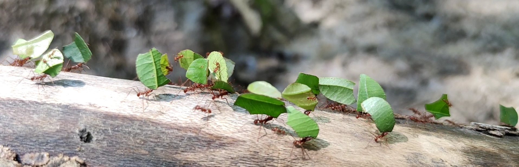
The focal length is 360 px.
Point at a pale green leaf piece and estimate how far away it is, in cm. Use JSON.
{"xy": [150, 69], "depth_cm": 11.3}
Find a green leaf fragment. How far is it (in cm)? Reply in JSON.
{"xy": [261, 104], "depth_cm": 9.9}
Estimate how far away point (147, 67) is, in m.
0.113
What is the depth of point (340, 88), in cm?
12.0
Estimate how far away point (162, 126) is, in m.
0.101
